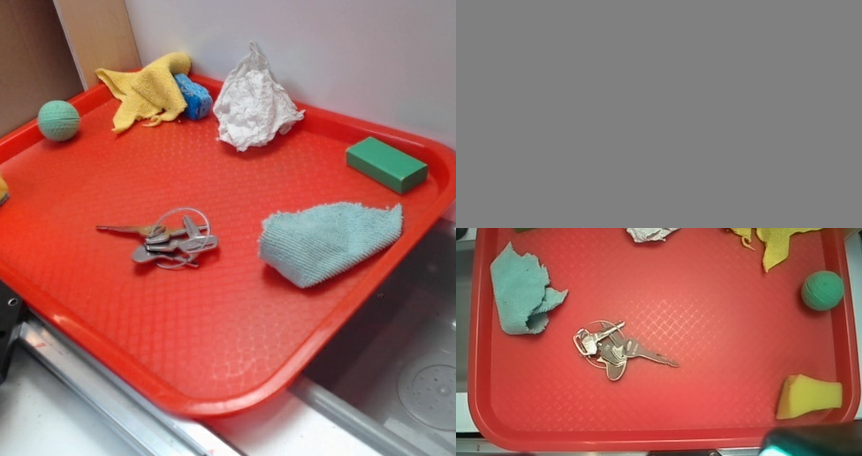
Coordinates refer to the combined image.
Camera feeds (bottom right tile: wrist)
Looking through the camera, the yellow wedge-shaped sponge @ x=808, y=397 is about 0.28 meters away.
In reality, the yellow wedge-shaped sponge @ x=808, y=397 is 0.04 meters wide.
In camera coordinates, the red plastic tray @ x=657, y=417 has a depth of 0.30 meters.
